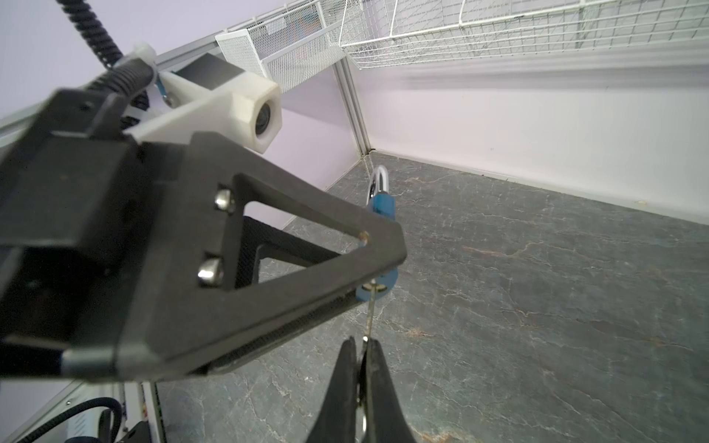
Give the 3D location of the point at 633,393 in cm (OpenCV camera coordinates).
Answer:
(28.8, 17.8, 26.1)

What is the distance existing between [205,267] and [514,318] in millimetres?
397

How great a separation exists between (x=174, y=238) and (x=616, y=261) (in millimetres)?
509

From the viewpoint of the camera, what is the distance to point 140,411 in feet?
1.361

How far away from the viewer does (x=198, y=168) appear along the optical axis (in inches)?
2.97

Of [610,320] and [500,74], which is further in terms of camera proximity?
[500,74]

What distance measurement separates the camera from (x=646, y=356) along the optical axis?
27.7 cm

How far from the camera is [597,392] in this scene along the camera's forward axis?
269 mm

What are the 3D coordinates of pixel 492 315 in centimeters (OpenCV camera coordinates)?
(19.0, 13.7, 35.4)

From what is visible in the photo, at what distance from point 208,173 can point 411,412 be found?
35.0cm

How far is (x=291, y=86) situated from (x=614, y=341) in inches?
23.11

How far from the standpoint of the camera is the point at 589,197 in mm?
439

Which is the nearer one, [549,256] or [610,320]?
[610,320]

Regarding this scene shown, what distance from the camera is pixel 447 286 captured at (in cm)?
40.5

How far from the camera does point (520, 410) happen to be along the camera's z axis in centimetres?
27.8

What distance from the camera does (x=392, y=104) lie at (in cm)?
67.2

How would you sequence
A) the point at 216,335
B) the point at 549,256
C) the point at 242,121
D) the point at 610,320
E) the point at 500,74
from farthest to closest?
the point at 500,74, the point at 549,256, the point at 610,320, the point at 242,121, the point at 216,335
